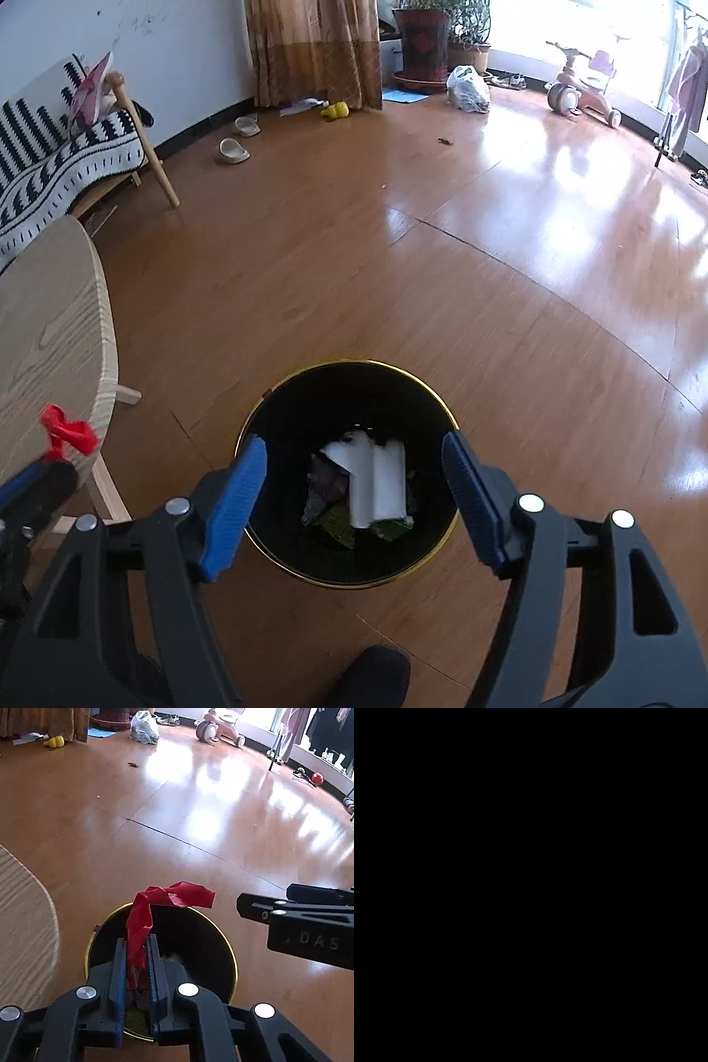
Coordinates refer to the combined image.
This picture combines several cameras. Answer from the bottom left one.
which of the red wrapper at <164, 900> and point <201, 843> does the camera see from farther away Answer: Point <201, 843> is further away.
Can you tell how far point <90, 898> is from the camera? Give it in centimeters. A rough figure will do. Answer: Approximately 69 cm.
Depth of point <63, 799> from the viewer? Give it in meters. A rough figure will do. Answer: The depth is 0.96 m.
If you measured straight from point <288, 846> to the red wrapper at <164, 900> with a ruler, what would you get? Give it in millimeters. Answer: About 1271 mm.
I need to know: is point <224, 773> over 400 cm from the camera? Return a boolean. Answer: False
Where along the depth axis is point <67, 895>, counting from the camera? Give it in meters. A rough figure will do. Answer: It's about 0.67 m away.
